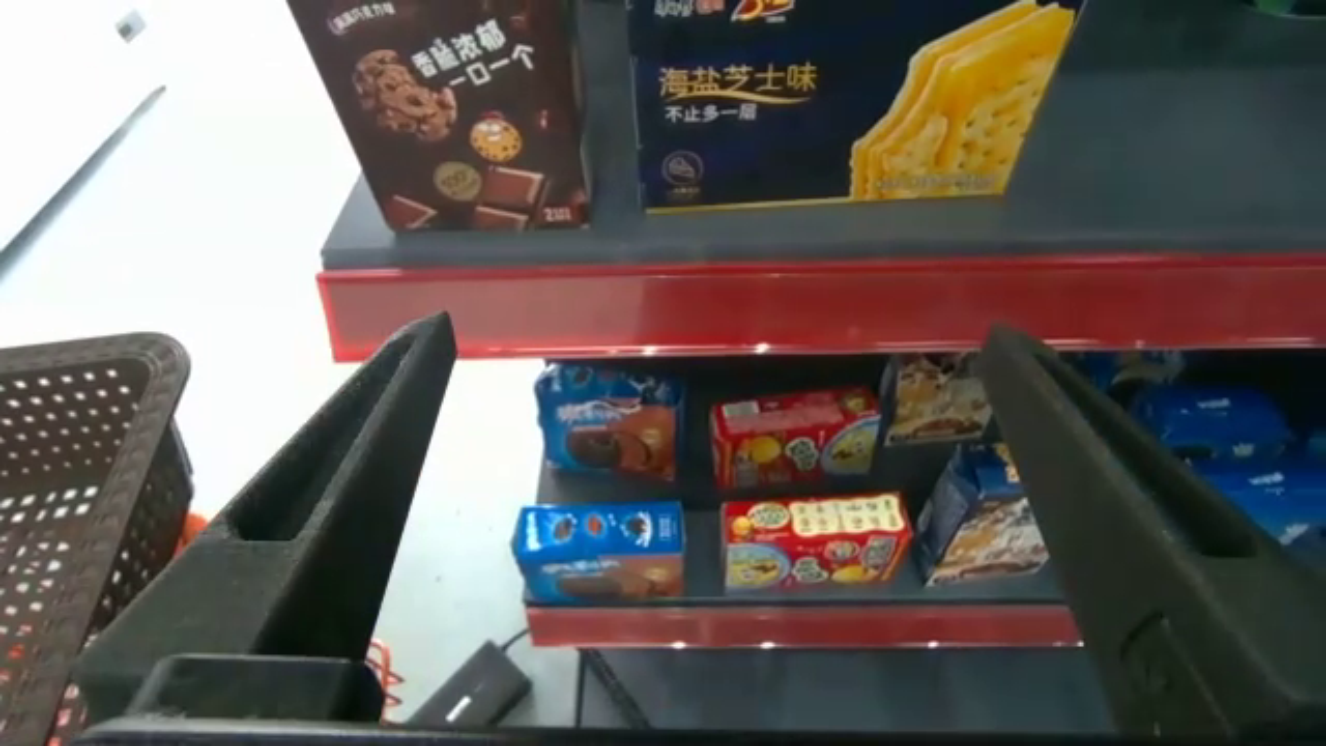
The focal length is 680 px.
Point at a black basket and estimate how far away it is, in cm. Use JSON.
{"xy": [71, 479], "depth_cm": 36.6}
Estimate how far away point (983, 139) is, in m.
0.27
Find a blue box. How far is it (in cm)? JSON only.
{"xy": [978, 531], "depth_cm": 51.7}
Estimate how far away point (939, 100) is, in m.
0.25
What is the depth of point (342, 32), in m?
0.22
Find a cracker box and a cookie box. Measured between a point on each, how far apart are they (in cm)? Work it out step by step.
Cracker box: at (825, 539), depth ≈ 52.9 cm
Cookie box: at (595, 550), depth ≈ 52.7 cm
Difference across the image ≈ 17.9 cm
Depth difference = 52.9 − 52.7 = 0.2 cm
Distance = √(difference across the image² + depth difference²) = √(17.9² + 0.2²) = 17.9 cm
